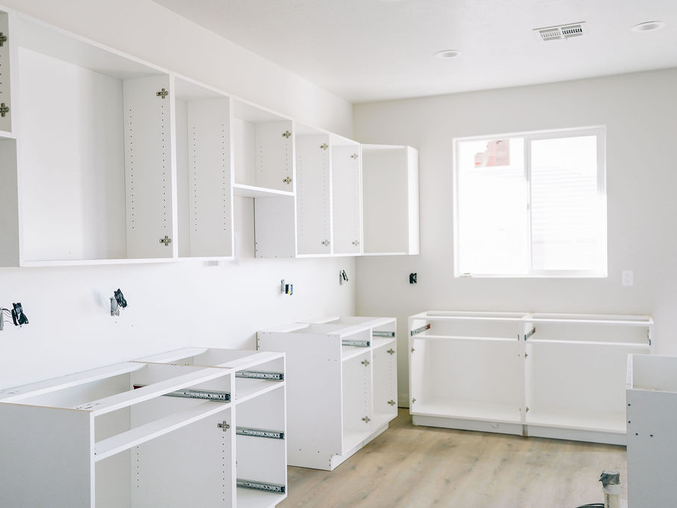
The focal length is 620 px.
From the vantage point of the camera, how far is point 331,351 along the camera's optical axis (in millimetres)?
3806

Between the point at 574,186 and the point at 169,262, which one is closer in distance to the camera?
the point at 169,262

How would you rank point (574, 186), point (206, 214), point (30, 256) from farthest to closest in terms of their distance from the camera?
point (574, 186) > point (206, 214) > point (30, 256)

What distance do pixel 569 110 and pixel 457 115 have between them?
2.90 feet

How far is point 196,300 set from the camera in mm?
3394

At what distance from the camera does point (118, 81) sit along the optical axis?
2.83m

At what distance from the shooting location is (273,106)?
13.8 feet

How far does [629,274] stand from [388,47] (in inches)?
97.9

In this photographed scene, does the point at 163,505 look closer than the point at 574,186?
Yes

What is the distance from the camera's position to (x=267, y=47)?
3858mm

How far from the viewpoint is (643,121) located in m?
4.63

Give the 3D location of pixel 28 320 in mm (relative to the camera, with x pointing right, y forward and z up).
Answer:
(-1209, 2381, -258)

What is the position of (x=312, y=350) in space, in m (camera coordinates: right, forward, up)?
(-0.16, 3.87, -0.61)

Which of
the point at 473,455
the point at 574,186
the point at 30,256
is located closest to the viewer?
the point at 30,256

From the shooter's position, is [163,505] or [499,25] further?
[499,25]

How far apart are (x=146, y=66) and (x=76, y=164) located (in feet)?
1.70

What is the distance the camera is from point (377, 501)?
332cm

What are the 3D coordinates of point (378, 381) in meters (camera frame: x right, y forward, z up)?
(0.31, 4.78, -0.99)

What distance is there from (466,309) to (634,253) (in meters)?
1.35

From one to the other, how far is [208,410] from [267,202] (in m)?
1.67

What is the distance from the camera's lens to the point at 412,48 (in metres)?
3.94

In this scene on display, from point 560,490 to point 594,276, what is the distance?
1.93m

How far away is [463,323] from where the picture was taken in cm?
517
